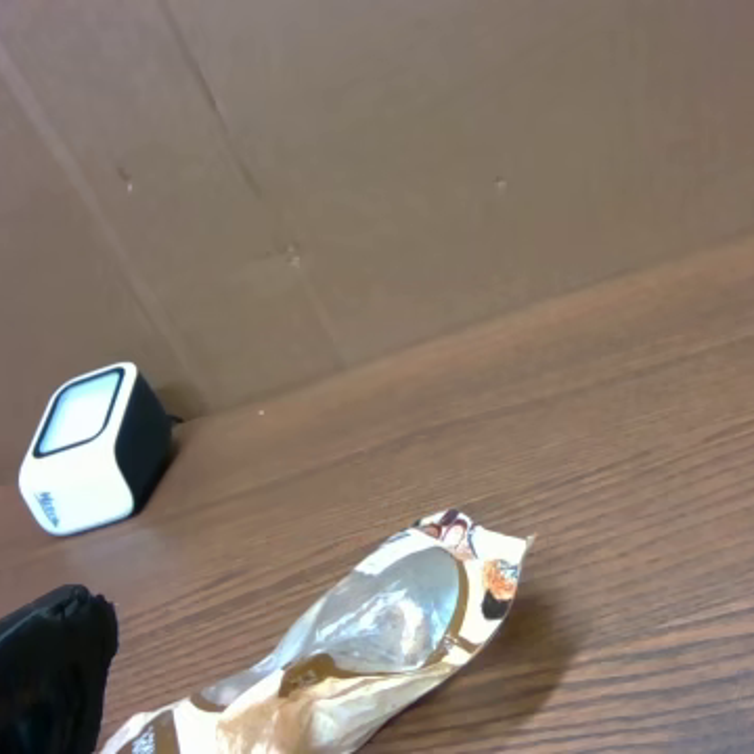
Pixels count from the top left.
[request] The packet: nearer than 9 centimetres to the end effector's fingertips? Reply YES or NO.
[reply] NO
